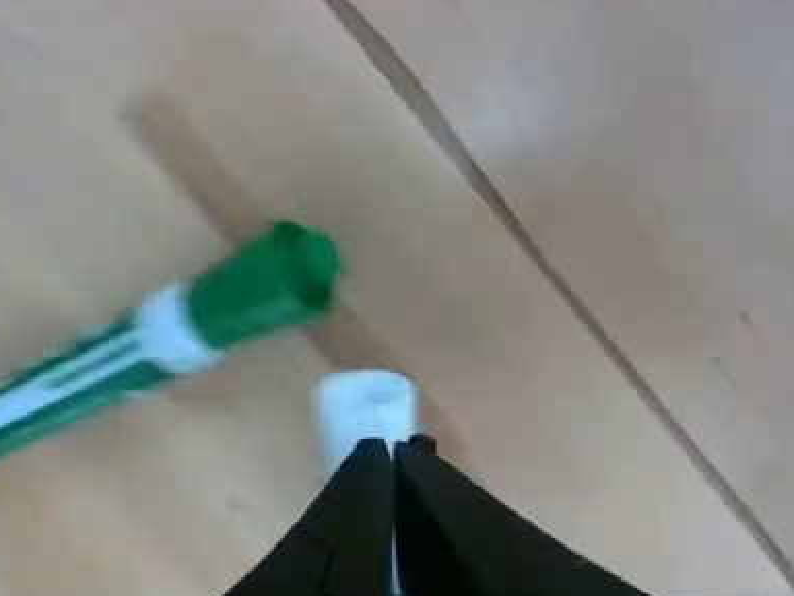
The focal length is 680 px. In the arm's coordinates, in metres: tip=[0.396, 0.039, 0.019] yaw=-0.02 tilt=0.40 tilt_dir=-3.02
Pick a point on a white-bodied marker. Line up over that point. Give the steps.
White-bodied marker: at (361, 407)
Going straight down, the gripper lands at: (441, 407)
Error right in the image ≈ -0.014 m
Error up in the image ≈ 0.001 m
Image right, in the arm's axes = (cos(yaw), sin(yaw)) = (cos(-0.02), sin(-0.02)) = (1.000, -0.020)
Image up, in the arm's axes = (-sin(yaw), cos(yaw)) = (0.020, 1.000)
Move = error right × image right + error up × image up = -0.014 × (1.000, -0.020) + 0.001 × (0.020, 1.000) = (-0.014, 0.001) m
Goal = tip + move = (0.396, 0.039) + (-0.014, 0.001) = (0.382, 0.040) m
Distance to move = √((-0.014)² + 0.001²) = 0.014 m
Lined up before moving (within 0.02 m)? 0.014 < 0.02, so yes
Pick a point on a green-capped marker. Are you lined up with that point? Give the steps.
Green-capped marker: at (126, 355)
Going straight down, the gripper lands at: (441, 407)
Error right in the image ≈ -0.058 m
Error up in the image ≈ 0.009 m
Image right, in the arm's axes = (cos(yaw), sin(yaw)) = (cos(-0.02), sin(-0.02)) = (1.000, -0.020)
Image up, in the arm's axes = (-sin(yaw), cos(yaw)) = (0.020, 1.000)
Move = error right × image right + error up × image up = -0.058 × (1.000, -0.020) + 0.009 × (0.020, 1.000) = (-0.058, 0.010) m
Goal = tip + move = (0.396, 0.039) + (-0.058, 0.010) = (0.338, 0.049) m
Distance to move = √((-0.058)² + 0.010²) = 0.059 m
Lined up (within 0.02 m)? 0.059 ≥ 0.02, so no
